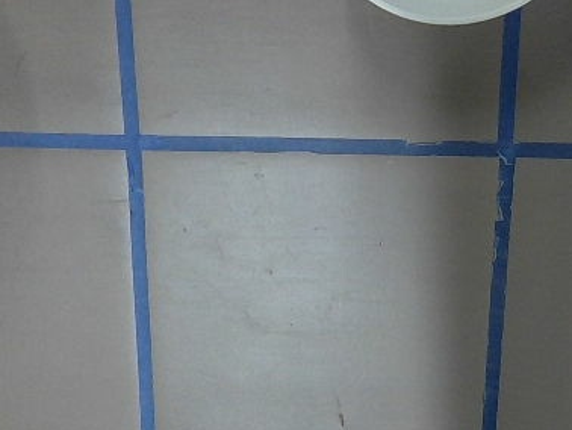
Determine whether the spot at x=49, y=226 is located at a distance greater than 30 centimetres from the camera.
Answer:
yes
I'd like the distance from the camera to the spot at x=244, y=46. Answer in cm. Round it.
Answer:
approximately 43 centimetres
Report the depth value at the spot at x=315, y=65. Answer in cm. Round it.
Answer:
approximately 43 centimetres
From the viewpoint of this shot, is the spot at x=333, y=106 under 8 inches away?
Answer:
no
